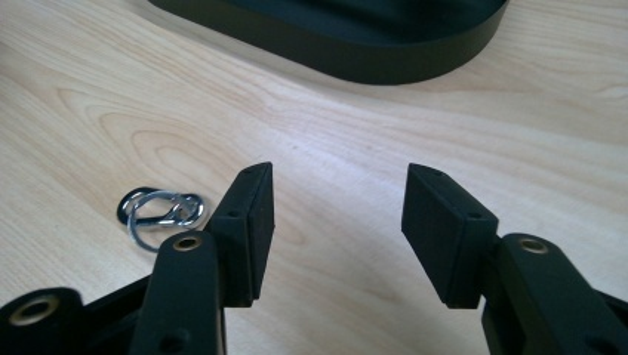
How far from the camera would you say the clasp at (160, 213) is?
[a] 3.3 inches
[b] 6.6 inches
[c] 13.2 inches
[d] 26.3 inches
[b]

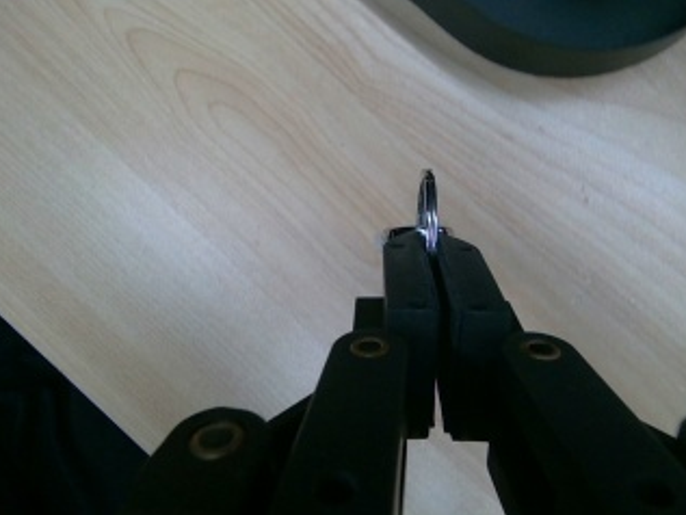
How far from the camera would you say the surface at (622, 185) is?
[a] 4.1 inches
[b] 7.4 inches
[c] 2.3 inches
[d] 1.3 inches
[b]

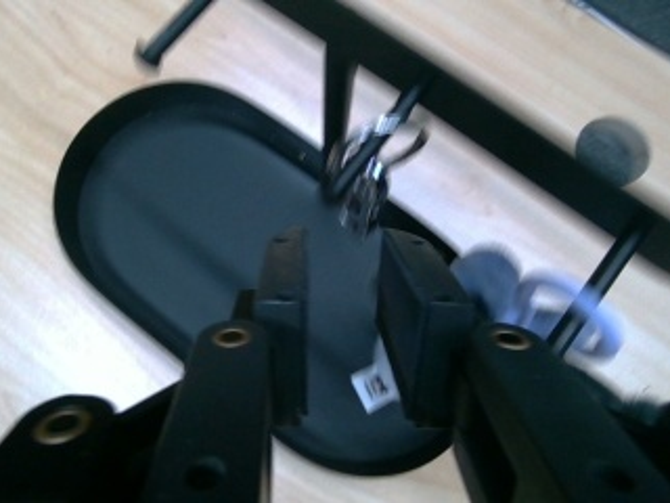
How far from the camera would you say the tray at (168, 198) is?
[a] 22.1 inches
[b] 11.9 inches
[b]

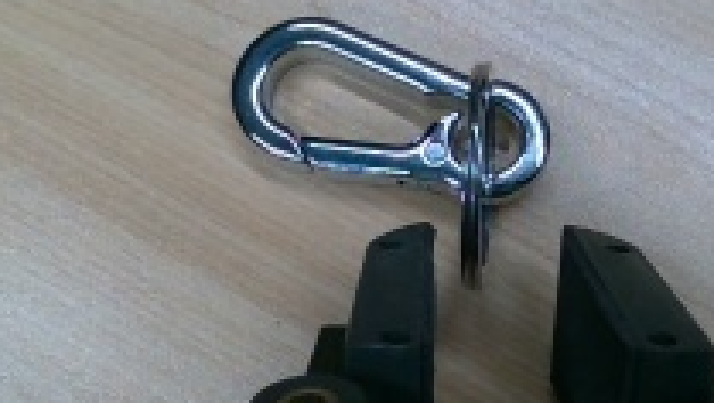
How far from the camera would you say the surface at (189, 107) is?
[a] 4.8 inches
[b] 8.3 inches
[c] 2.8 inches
[a]

